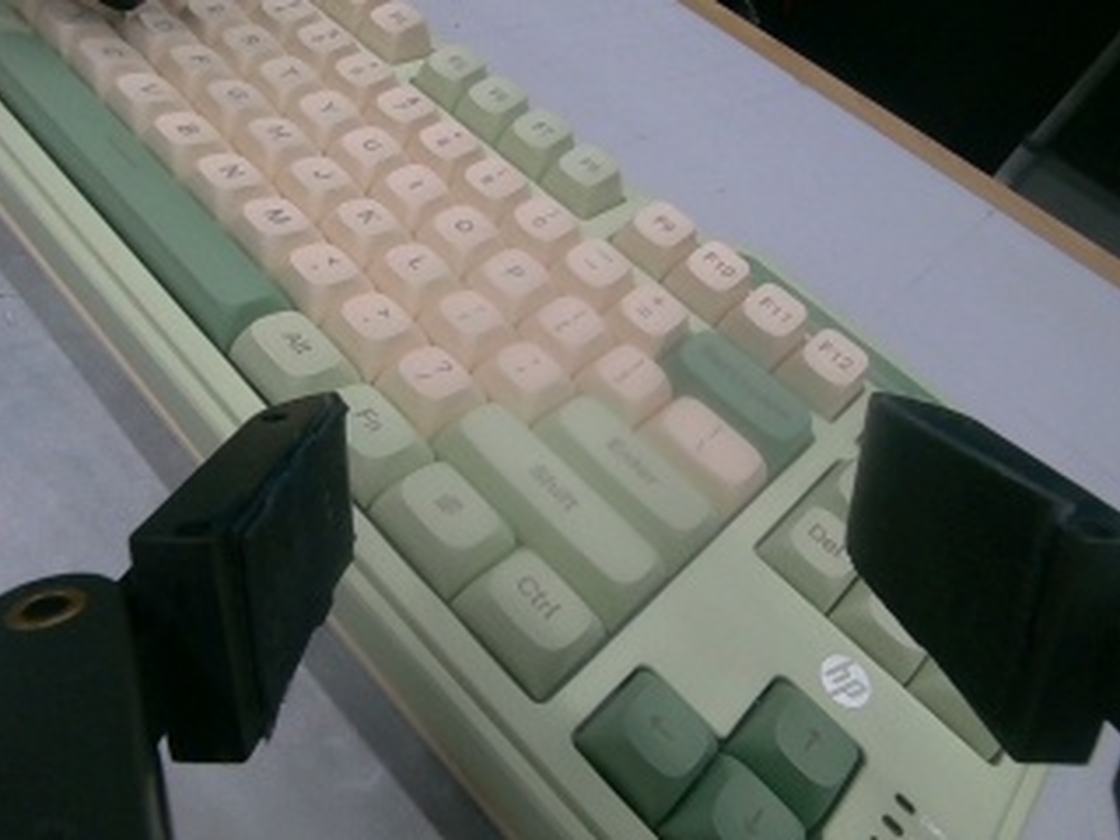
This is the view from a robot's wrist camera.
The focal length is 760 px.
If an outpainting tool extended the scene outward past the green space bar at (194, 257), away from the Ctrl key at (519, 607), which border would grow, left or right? left
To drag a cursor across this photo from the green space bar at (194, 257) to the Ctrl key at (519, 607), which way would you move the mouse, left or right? right
